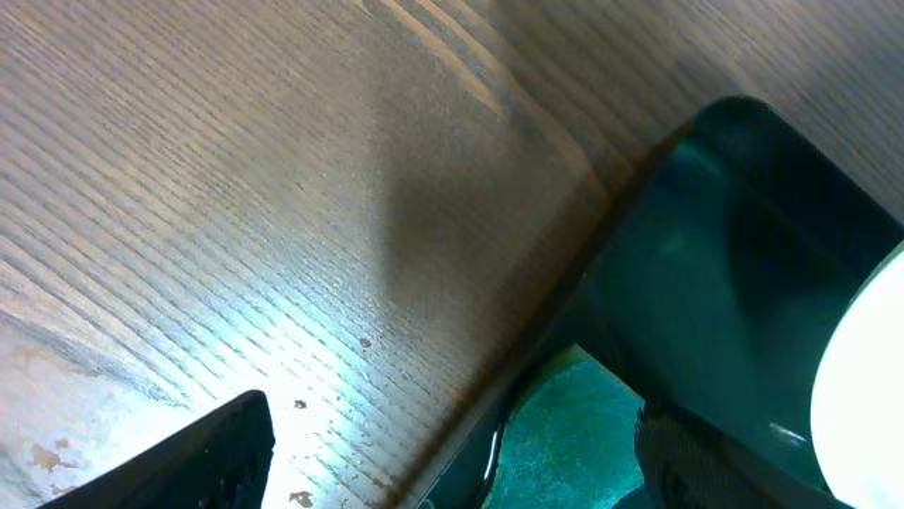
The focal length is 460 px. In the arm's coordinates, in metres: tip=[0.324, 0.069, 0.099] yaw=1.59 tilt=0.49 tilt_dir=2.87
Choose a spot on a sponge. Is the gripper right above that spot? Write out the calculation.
Sponge: at (565, 426)
Where the gripper would land: (415, 333)
Error right in the picture ≈ 0.058 m
Error up in the picture ≈ -0.033 m
Picture right, in the arm's axes = (cos(yaw), sin(yaw)) = (cos(1.59), sin(1.59)) = (-0.019, 1.000)
Picture up, in the arm's axes = (-sin(yaw), cos(yaw)) = (-1.000, -0.019)
Move = error right × picture right + error up × picture up = 0.058 × (-0.019, 1.000) + (-0.033) × (-1.000, -0.019) = (0.032, 0.059) m
Goal = tip + move = (0.324, 0.069) + (0.032, 0.059) = (0.356, 0.128) m
Distance to move = √(0.032² + 0.059²) = 0.067 m
Lined up (within 0.02 m)? 0.067 ≥ 0.02, so no
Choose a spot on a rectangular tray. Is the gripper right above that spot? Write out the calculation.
Rectangular tray: at (706, 255)
Where the gripper would land: (415, 333)
Error right in the picture ≈ 0.140 m
Error up in the picture ≈ 0.036 m
Picture right, in the arm's axes = (cos(yaw), sin(yaw)) = (cos(1.59), sin(1.59)) = (-0.019, 1.000)
Picture up, in the arm's axes = (-sin(yaw), cos(yaw)) = (-1.000, -0.019)
Move = error right × picture right + error up × picture up = 0.140 × (-0.019, 1.000) + 0.036 × (-1.000, -0.019) = (-0.039, 0.139) m
Goal = tip + move = (0.324, 0.069) + (-0.039, 0.139) = (0.285, 0.208) m
Distance to move = √((-0.039)² + 0.139²) = 0.144 m
Lined up (within 0.02 m)? 0.144 ≥ 0.02, so no
